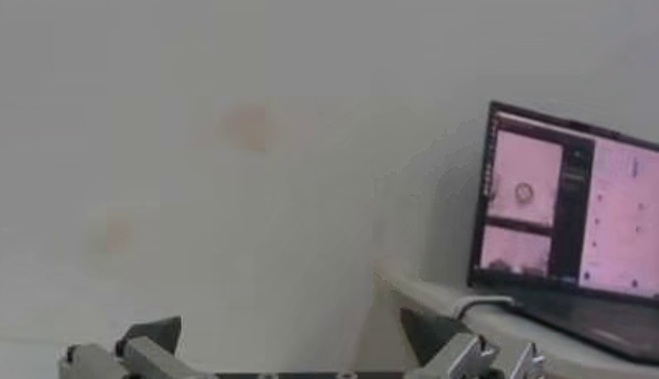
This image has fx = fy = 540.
Hey, which is nearer the camera, the surface at <83, 58> or the surface at <359, 173>?
A. the surface at <83, 58>
B. the surface at <359, 173>
-> A.
Could you estimate how far the surface at <592, 27> is from the camera?
A. 591 mm
B. 888 mm
C. 394 mm
-> B.
Work out how far the surface at <359, 173> is from the surface at <83, 58>.
A. 402 mm
B. 871 mm
-> A.
How far back from the lens is the surface at <111, 193>?
A. 678 mm
B. 407 mm
-> A.
camera to the surface at <83, 274> distance pls
A. 671 mm
B. 401 mm
-> A.
Report the point-to-point distance between the surface at <592, 27> and the surface at <111, 193>.
A. 1392 mm
B. 762 mm
C. 4647 mm
D. 2543 mm
-> B.
Find the distance between the surface at <228, 2> and the camera.
A. 714 mm
B. 369 mm
C. 2673 mm
D. 1382 mm
-> A.
